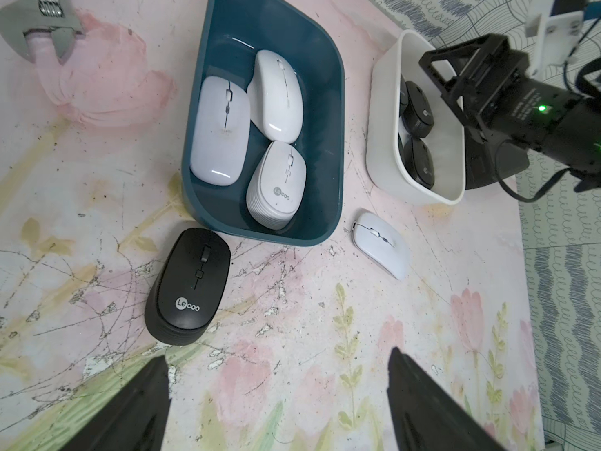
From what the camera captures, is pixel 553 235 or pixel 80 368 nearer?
pixel 80 368

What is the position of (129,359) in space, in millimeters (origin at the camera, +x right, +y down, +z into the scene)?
(-145, 106, 224)

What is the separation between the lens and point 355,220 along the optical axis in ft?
1.300

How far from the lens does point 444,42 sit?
608mm

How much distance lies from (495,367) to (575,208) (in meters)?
0.426

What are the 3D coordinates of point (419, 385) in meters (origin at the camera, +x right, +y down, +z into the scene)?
(0.034, 0.043, 0.083)

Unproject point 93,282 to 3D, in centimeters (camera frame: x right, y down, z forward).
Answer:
(-17.2, 4.4, 21.7)

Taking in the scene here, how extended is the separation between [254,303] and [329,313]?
103 millimetres

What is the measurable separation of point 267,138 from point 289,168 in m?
0.052

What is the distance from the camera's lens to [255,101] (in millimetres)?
310

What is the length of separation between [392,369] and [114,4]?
0.365m

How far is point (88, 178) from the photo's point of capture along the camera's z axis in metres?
0.223

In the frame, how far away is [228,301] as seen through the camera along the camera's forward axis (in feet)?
0.914

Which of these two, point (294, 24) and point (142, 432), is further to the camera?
point (294, 24)

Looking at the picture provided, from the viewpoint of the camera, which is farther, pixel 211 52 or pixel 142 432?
pixel 211 52

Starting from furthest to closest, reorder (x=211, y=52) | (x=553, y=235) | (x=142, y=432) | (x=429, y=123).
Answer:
(x=553, y=235)
(x=429, y=123)
(x=211, y=52)
(x=142, y=432)

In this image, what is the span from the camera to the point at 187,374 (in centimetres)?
24.8

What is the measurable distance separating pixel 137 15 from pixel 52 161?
0.166 m

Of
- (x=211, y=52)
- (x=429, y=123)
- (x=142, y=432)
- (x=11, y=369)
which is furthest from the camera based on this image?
(x=429, y=123)

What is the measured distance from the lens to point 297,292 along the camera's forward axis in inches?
12.84

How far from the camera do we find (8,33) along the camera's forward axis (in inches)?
7.66

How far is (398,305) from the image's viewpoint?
0.420 meters

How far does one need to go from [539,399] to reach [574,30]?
647 millimetres
